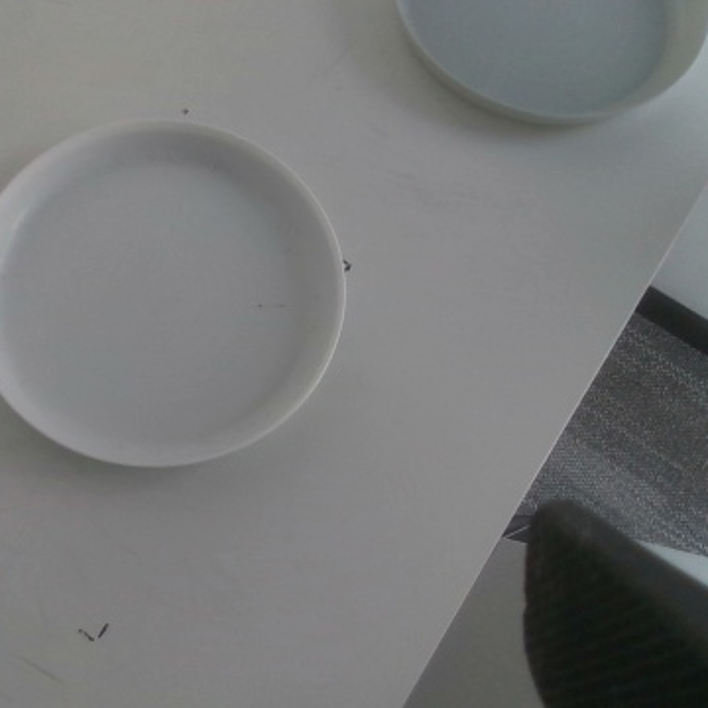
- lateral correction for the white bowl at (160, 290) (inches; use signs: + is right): -1.5
